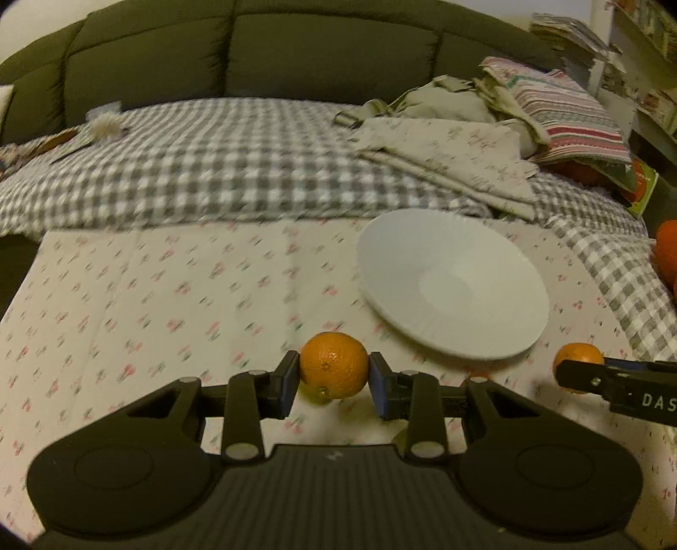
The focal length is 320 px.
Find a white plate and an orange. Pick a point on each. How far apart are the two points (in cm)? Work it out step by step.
White plate: at (449, 281), depth ≈ 33.6 cm
Orange: at (334, 361), depth ≈ 13.9 cm
Gap in the image plane ≈ 13.4 cm
Depth gap = 33.6 - 13.9 = 19.7 cm
Straight-line distance = sqrt(gap in the image plane^2 + depth gap^2) = sqrt(13.4^2 + 19.7^2) = 23.8 cm
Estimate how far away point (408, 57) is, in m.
0.676
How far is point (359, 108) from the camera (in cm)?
70.4
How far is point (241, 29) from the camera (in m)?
0.638
